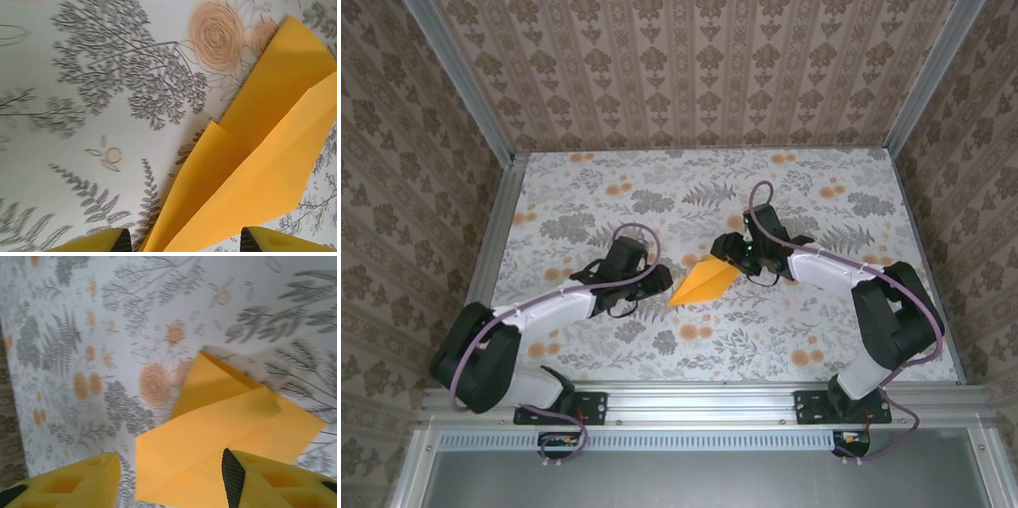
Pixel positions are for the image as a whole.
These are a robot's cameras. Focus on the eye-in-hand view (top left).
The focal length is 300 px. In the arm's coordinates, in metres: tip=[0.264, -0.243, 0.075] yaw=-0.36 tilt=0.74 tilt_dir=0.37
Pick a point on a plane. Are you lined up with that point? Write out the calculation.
Plane: at (263, 152)
Spot straight below the gripper: (113, 204)
Offset right in the picture ≈ 0.086 m
Offset up in the picture ≈ 0.021 m
Picture right, in the arm's axes = (cos(yaw), sin(yaw)) = (cos(-0.36), sin(-0.36)) = (0.936, -0.352)
Picture up, in the arm's axes = (-sin(yaw), cos(yaw)) = (0.352, 0.936)
Move = offset right * picture right + offset up * picture up = 0.086 * (0.936, -0.352) + 0.021 * (0.352, 0.936) = (0.088, -0.011) m
New position = tip + move = (0.264, -0.243) + (0.088, -0.011) = (0.352, -0.254) m
Length of the move = sqrt(0.088^2 + (-0.011)^2) = 0.089 m
Lined up (within 0.02 m)? 0.089 >= 0.02, so no
